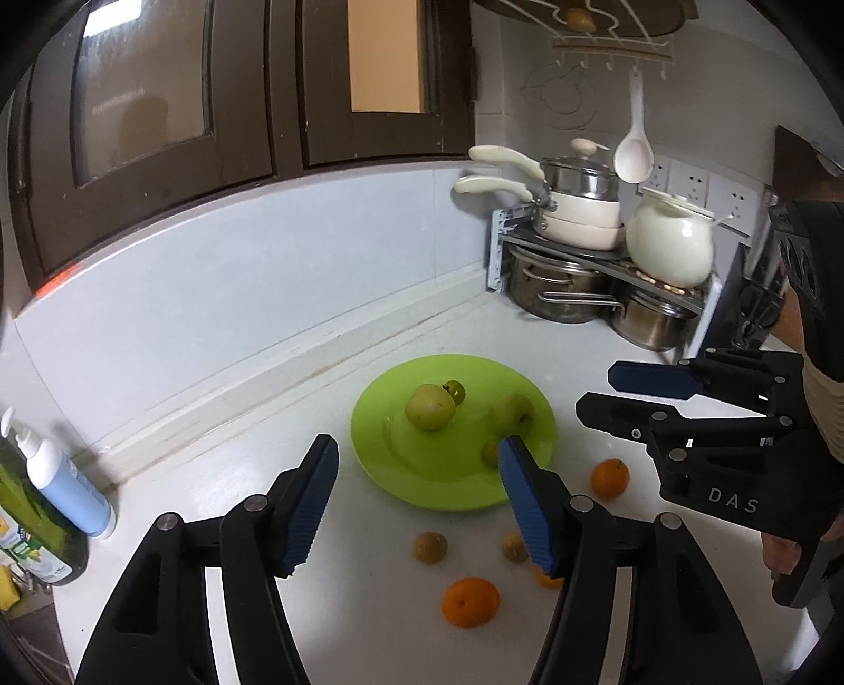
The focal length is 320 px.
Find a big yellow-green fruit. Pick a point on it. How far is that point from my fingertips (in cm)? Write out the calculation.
Where the fingertips would meet: at (417, 441), depth ~ 13.1 cm
Big yellow-green fruit: at (430, 407), depth ~ 32.2 cm
Ahead = object depth - fingertip depth = 32.2 - 13.1 = 19.1 cm
Right of the fingertips ~ 1.3 cm
Down from the fingertips ~ 1.6 cm
Distance = sqrt(ahead**2 + right**2 + down**2) = sqrt(19.1**2 + 1.3**2 + 1.6**2) = 19.2 cm
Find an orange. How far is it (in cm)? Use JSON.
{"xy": [469, 601], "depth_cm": 17.7}
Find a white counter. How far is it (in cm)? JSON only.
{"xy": [237, 474], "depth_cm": 30.3}
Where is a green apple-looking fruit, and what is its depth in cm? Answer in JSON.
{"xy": [511, 414], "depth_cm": 30.9}
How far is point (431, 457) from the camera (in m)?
0.320
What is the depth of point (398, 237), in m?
0.452
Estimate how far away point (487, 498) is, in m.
0.266
